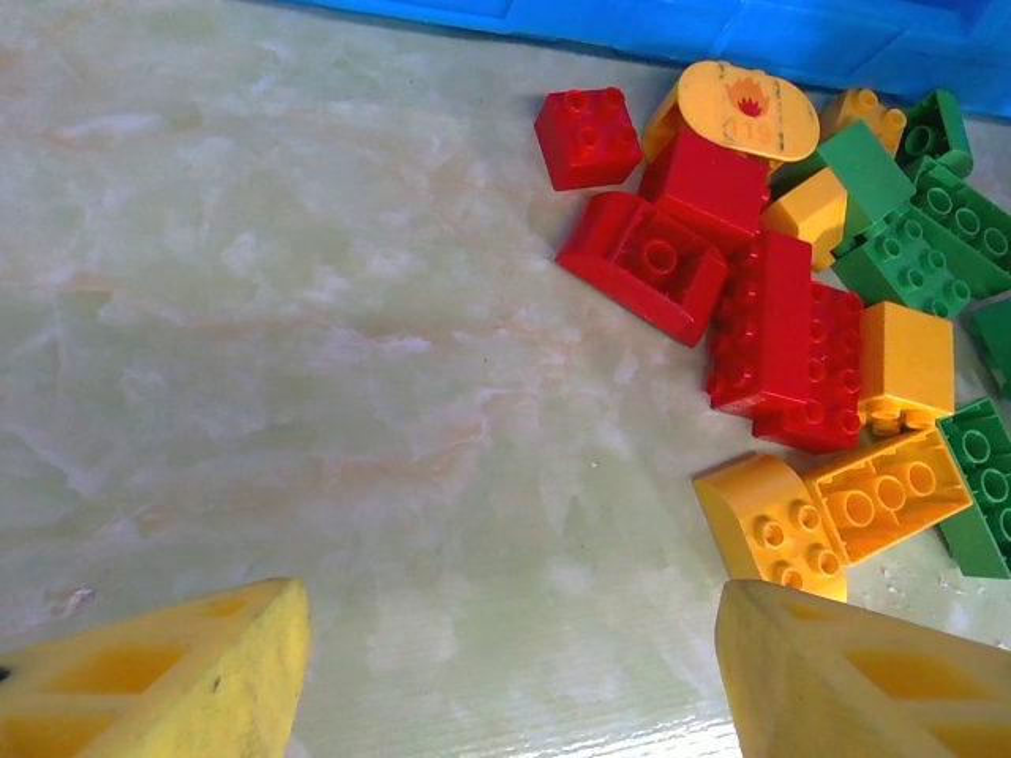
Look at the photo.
| the yellow brick @ (809, 213) camera depth (centimeters) | 23.7 |
| the red plastic brick @ (651, 264) est. width (centimeters) | 3.6 |
| the red lego @ (588, 138) span across (centimeters) | 3.7 |
| length of the red plastic brick @ (651, 264) (centimeters) | 5.8 |
| camera-to-red plastic brick @ (651, 264) distance (centimeters) | 23.2 |
